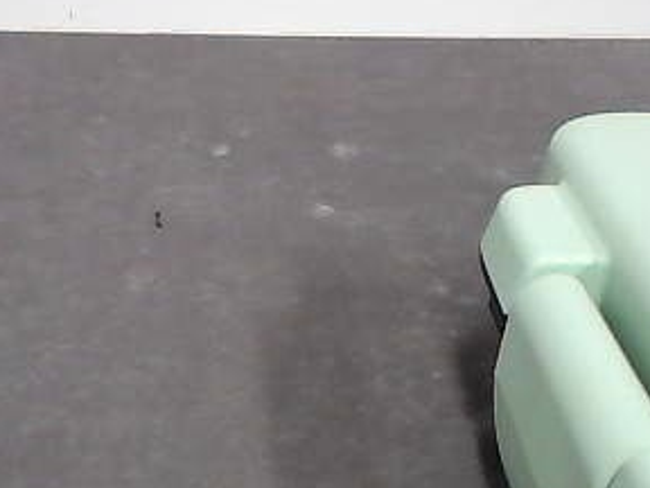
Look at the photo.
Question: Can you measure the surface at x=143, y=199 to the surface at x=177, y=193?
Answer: About 1.7 cm.

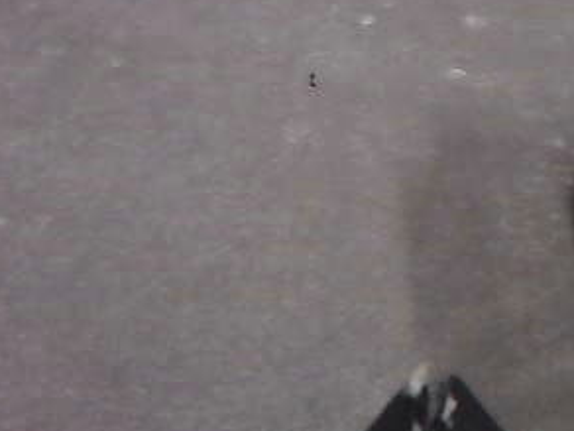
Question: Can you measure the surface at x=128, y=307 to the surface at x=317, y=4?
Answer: About 27.9 cm.

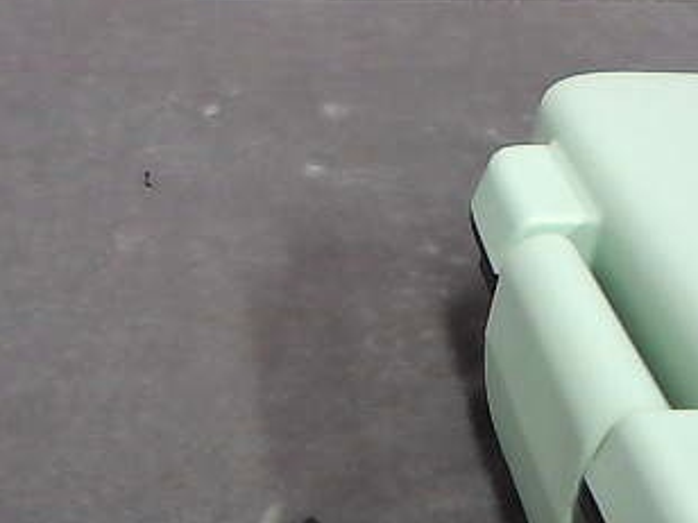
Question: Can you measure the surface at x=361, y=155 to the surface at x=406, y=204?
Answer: About 5.2 cm.

